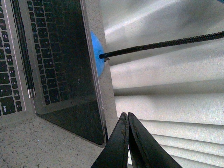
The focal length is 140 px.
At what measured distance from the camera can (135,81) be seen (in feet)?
1.261

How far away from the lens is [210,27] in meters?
0.285

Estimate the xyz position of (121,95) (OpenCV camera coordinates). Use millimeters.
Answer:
(30, 32, 452)

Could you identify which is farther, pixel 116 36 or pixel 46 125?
pixel 116 36

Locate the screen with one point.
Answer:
[66, 52]

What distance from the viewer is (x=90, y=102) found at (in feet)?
0.303

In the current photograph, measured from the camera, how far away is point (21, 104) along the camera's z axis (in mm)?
228

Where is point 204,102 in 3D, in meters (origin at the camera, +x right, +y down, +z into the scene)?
(0.188, 0.035, 0.282)

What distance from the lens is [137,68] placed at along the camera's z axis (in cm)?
37.0

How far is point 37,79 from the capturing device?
0.232 meters

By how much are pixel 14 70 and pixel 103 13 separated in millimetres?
322

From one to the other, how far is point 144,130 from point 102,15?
438 millimetres

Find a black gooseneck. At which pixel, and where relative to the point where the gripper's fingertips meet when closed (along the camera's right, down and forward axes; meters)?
(161, 45), offset (0.084, -0.099, 0.161)

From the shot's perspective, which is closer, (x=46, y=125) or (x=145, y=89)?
(x=46, y=125)

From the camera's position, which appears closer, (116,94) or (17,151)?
(17,151)

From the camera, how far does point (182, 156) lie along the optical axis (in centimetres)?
32.0

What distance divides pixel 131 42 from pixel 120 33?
1.58 inches

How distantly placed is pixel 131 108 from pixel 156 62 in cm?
14.6

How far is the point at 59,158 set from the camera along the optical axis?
280 millimetres
